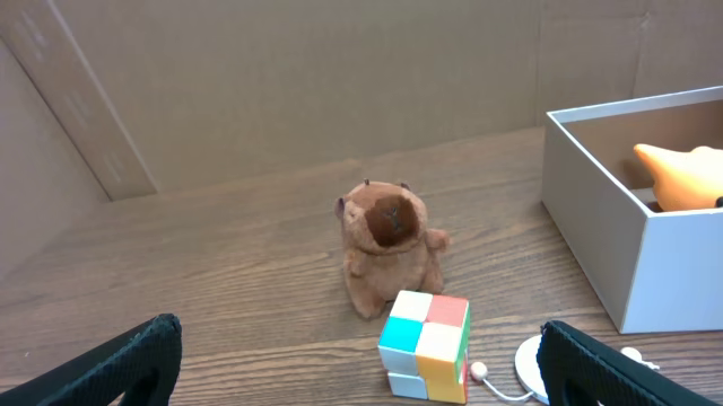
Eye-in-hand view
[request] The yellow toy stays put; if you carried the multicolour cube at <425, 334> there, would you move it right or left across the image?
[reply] right
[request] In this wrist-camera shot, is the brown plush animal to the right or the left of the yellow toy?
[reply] left
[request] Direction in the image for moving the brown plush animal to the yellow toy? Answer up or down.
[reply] up
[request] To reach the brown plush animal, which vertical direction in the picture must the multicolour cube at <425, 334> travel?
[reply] up
